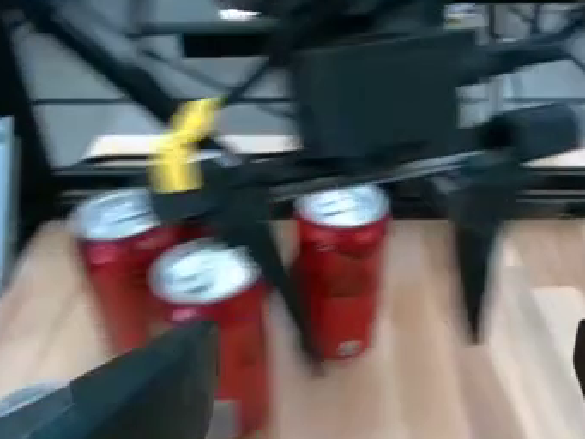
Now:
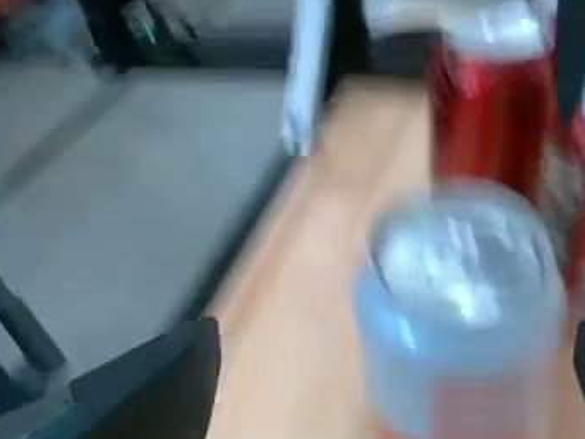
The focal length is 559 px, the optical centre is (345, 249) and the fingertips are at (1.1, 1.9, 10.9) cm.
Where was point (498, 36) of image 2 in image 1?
[120, 219]
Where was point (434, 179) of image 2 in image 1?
[99, 323]
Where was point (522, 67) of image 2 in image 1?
[141, 243]
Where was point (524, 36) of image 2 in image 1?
[141, 218]
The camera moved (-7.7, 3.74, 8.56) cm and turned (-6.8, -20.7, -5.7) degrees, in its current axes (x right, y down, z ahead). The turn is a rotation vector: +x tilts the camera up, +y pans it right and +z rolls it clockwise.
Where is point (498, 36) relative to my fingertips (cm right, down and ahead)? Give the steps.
Match in image 1: (120, 219)
Lens distortion: small
Corrected for the turn = (120, 219) rotated by (6.8, 20.7, 5.7) degrees = (338, 144)
Disparity in x = 338 - 498 = -160 px
Pixels from centre = 338 - 345 = -7 px
Depth = (focal length · move right - pixels from centre · move ahead) / disparity = (559 · (-7.7) - (-7) · 8.56) / (-160) = (-4304.3 - (-59.92)) / (-160) = -4244.38 / (-160) = 26.5 cm
Right of the camera = (x - centre x) · depth / focal length = (498 - 345) · 26.5 / 559 = 7.3 cm
Down from the camera = (y - centre y) · depth / focal length = (36 - 249) · 26.5 / 559 = -10.1 cm
From the fingertips = (right, down, depth) - fingertips = (7.3, -10.1, 26.5) - (1.1, 1.9, 10.9) = (6.2, -12.0, 15.6) cm
Between the fingers? no
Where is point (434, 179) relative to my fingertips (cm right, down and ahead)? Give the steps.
Match in image 1: (99, 323)
Lens distortion: small
Corrected for the turn = (99, 323) rotated by (6.8, 20.7, 5.7) degrees = (314, 239)
Disparity in x = 314 - 434 = -120 px
Pixels from centre = 314 - 345 = -31 px
Depth = (focal length · move right - pixels from centre · move ahead) / disparity = (559 · (-7.7) - (-31) · 8.56) / (-120) = (-4304.3 - (-265.36)) / (-120) = -4038.94 / (-120) = 33.7 cm
Right of the camera = (x - centre x) · depth / focal length = (434 - 345) · 33.7 / 559 = 5.4 cm
Down from the camera = (y - centre y) · depth / focal length = (179 - 249) · 33.7 / 559 = -4.2 cm
From the fingertips = (right, down, depth) - fingertips = (5.4, -4.2, 33.7) - (1.1, 1.9, 10.9) = (4.3, -6.1, 22.8) cm
Between the fingers? no
